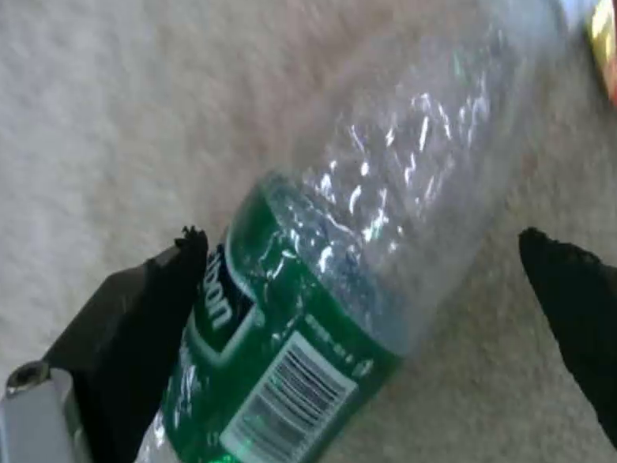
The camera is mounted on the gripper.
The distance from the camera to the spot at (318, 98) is 15 cm.
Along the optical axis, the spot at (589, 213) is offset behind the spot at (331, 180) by 2 cm.
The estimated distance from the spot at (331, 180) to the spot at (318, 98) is 6 cm.
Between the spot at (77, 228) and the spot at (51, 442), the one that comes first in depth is the spot at (51, 442).
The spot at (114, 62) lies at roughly 18 cm from the camera.
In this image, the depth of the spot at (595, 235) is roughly 11 cm.
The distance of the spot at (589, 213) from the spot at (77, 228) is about 20 cm.
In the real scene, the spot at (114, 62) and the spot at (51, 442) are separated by 15 cm, point to point.
